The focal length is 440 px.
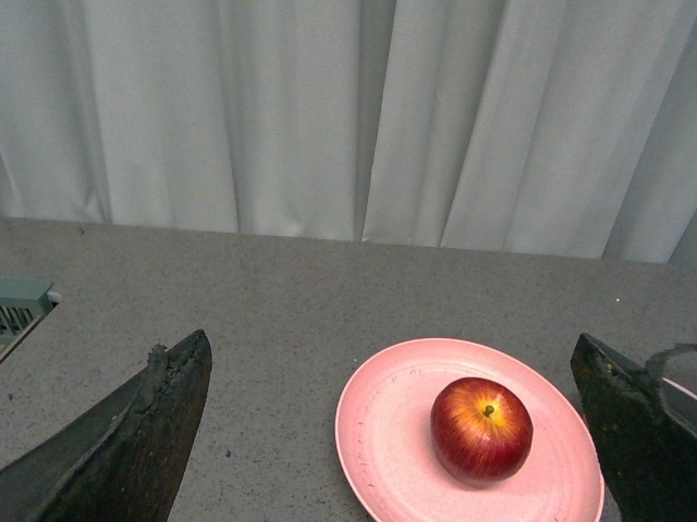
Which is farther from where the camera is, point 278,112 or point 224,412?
point 278,112

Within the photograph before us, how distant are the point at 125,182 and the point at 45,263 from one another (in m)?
0.160

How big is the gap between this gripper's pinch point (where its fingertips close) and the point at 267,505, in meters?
0.302

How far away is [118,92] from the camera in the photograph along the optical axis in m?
0.577

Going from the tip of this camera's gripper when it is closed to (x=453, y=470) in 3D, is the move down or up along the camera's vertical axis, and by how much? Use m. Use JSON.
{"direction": "down", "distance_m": 0.142}

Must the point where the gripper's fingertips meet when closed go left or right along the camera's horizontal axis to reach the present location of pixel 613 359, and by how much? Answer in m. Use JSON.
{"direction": "right", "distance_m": 0.043}

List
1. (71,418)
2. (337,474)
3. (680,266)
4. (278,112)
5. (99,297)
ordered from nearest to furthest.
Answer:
1. (337,474)
2. (71,418)
3. (99,297)
4. (278,112)
5. (680,266)

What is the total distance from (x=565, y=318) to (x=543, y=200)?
189mm

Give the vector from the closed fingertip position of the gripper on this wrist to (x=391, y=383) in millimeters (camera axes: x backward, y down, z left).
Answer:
(-340, 99, -34)

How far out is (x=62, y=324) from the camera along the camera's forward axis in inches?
19.60

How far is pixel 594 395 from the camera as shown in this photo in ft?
0.297

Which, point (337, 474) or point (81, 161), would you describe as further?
point (81, 161)

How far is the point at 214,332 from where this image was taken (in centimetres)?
50.2

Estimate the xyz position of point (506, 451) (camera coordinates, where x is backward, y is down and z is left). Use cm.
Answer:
(-32.3, 13.8, -11.9)

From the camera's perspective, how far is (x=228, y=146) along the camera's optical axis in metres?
0.621

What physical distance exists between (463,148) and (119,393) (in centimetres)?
60.9

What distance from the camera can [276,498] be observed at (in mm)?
345

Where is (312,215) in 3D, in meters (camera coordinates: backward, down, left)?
(-0.676, -0.080, 0.055)

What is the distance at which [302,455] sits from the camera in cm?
37.9

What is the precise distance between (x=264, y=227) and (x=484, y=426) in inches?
18.70

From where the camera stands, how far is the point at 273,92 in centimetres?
57.6

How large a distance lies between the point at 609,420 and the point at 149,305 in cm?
53.9

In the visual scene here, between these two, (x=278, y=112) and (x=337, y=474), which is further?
(x=278, y=112)

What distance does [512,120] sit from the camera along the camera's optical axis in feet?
1.895

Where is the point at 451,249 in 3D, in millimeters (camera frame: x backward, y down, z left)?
(-697, -29, -166)

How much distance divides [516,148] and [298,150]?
304 mm

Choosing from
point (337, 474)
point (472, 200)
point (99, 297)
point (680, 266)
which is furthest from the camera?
point (680, 266)
